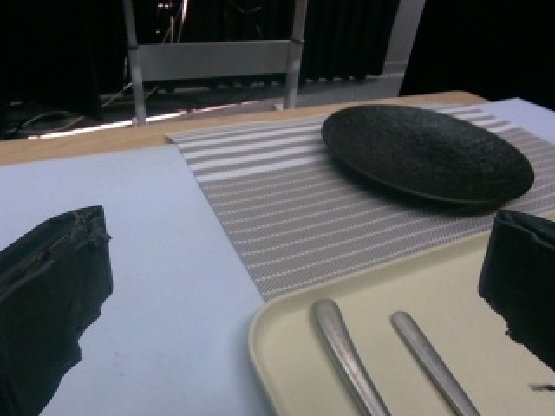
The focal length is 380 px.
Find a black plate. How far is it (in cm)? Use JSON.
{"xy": [420, 151], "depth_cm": 40.7}
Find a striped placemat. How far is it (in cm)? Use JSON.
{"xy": [314, 227], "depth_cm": 30.2}
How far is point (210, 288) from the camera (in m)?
0.245
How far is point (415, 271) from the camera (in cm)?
26.4
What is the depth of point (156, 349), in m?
0.208
